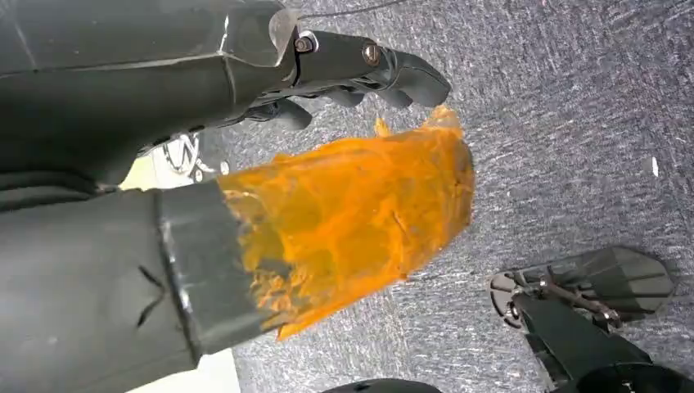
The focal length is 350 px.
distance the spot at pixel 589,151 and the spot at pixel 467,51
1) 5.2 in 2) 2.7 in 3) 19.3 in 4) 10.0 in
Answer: 4
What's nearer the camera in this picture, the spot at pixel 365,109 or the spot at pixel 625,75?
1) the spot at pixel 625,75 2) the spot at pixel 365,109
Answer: 1
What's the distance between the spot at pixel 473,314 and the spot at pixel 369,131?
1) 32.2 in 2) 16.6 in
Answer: 2
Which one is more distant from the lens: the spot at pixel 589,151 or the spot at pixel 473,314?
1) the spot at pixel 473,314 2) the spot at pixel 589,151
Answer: 1
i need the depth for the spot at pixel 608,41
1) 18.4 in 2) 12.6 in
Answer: 1
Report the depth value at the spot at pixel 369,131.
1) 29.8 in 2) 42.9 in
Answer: 1
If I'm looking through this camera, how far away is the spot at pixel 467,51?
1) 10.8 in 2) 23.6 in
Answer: 2
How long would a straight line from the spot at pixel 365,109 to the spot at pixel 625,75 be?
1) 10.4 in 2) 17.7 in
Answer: 2
